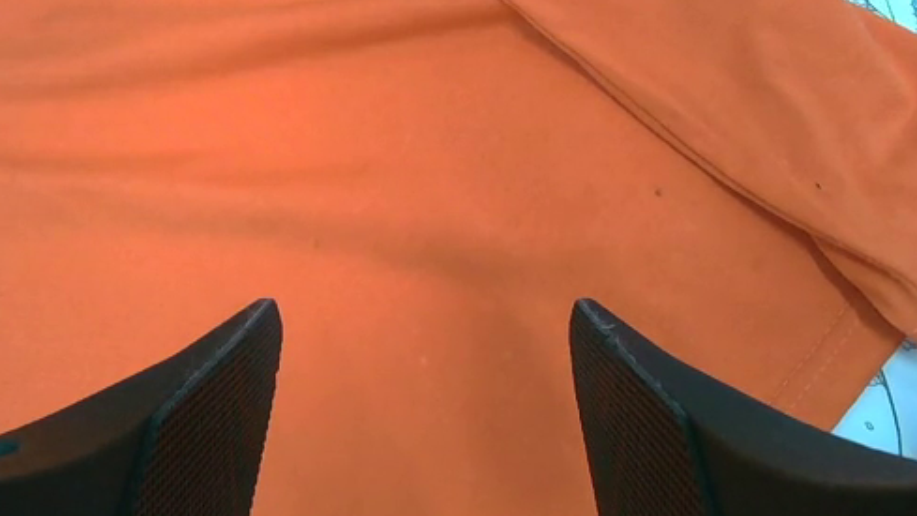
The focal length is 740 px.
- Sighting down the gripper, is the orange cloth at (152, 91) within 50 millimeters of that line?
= no
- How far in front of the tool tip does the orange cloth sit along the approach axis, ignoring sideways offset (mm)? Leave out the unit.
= 142
